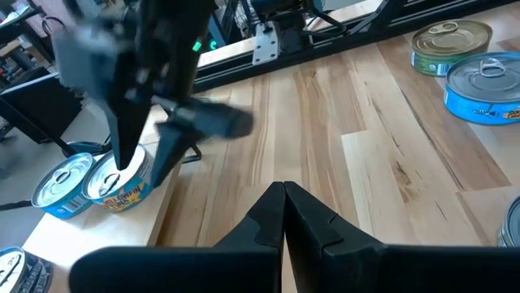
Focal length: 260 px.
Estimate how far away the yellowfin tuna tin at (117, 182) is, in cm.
28.5
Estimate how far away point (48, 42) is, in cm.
342.0
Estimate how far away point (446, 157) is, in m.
0.263
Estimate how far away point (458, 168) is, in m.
0.252
